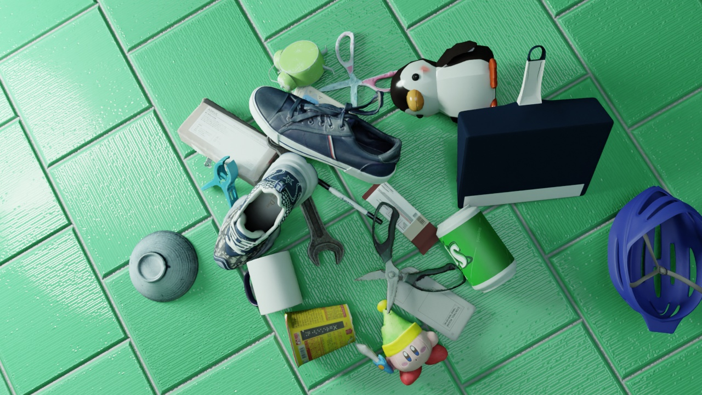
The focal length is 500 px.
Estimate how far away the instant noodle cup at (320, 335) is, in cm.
89.3
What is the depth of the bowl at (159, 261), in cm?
93.7
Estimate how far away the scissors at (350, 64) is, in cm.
96.5
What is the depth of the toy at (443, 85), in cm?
90.6
